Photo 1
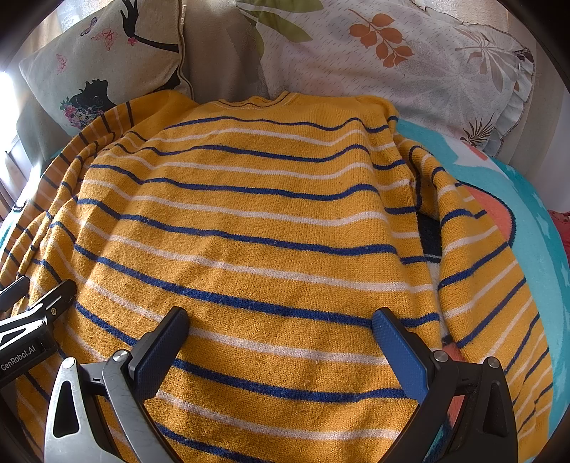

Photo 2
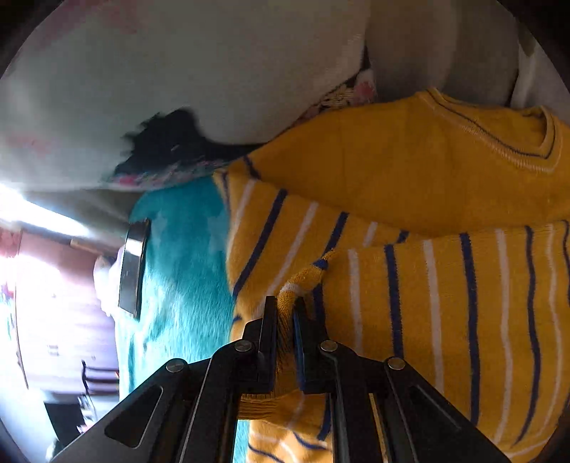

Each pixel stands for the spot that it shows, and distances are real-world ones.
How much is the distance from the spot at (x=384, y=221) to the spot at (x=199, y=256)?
15.0 centimetres

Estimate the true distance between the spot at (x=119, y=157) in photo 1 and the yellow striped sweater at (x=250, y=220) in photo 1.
16.5 centimetres

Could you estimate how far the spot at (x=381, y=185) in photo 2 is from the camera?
11.8 centimetres

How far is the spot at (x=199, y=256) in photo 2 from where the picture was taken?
18.2 centimetres

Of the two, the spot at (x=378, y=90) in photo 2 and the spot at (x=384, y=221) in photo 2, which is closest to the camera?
the spot at (x=384, y=221) in photo 2

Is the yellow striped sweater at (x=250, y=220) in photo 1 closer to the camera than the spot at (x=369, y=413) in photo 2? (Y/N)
N

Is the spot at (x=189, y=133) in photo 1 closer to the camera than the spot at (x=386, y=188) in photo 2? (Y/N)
N

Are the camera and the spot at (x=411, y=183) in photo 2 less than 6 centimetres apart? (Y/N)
N

